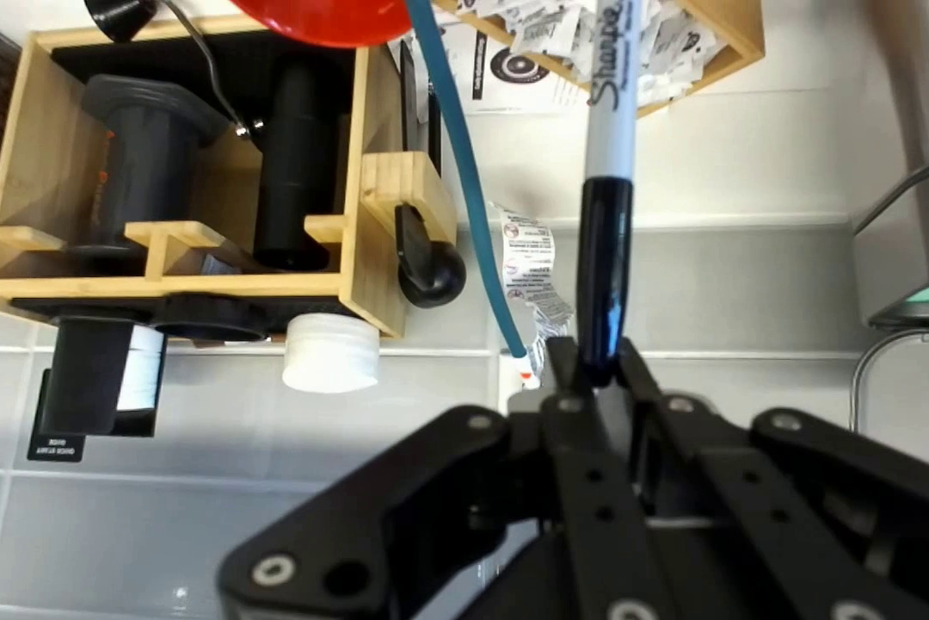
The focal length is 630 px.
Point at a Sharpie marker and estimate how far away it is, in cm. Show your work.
Location: (614, 84)
Endpoints: (583, 191), (633, 193)
Apparent size = √((633 − 583)² + (193 − 191)²) = 50 px
True size ≈ 1.1 cm
Depth = focal length × true size / apparent size = 630 × 1.1 / 50 = 13.9 cm
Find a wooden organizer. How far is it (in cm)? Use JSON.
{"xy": [52, 151], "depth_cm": 46.3}
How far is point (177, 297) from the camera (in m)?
0.391
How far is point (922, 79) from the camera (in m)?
0.267
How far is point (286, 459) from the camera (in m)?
0.493
